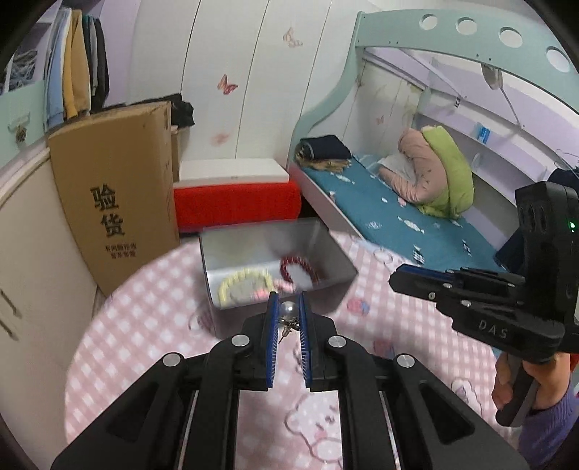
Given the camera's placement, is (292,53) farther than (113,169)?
Yes

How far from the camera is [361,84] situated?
4.291 ft

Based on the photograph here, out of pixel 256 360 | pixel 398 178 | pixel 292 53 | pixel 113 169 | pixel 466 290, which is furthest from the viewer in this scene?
pixel 398 178

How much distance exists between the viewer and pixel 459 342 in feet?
0.780

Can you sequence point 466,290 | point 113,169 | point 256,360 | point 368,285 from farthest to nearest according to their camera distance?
1. point 113,169
2. point 368,285
3. point 466,290
4. point 256,360

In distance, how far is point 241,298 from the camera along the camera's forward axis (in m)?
0.238

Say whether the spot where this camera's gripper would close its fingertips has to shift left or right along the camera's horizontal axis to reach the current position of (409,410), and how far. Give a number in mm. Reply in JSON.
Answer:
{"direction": "right", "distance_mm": 32}

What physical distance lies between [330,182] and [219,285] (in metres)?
1.147

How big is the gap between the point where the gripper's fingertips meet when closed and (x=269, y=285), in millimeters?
133

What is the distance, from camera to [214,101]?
1.113 m

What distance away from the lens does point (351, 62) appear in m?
1.148

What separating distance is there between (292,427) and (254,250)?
201 millimetres

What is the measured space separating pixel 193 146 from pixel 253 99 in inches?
19.39

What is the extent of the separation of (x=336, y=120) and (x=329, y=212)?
2.664ft

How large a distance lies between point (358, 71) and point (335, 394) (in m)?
1.801

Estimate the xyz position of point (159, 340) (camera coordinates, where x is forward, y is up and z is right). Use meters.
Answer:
(0.183, -0.100, -0.134)

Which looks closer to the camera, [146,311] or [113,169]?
[146,311]

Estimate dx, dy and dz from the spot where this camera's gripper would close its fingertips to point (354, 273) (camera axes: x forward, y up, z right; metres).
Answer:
(0.084, 0.004, 0.063)

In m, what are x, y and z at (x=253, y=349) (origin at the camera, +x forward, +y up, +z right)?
(0.072, -0.038, -0.013)

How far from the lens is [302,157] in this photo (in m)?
1.390

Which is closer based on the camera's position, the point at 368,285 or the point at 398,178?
the point at 368,285

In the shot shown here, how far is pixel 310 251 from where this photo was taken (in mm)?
302

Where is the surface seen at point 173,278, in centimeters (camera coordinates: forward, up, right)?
(24.7, -4.5, -14.4)

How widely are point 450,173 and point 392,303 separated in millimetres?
1338

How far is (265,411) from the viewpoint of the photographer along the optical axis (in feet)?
0.514

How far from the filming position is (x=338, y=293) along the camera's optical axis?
0.725 feet

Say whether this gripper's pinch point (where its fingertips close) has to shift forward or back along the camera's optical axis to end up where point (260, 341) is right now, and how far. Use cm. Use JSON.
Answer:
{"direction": "back", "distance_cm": 5.5}
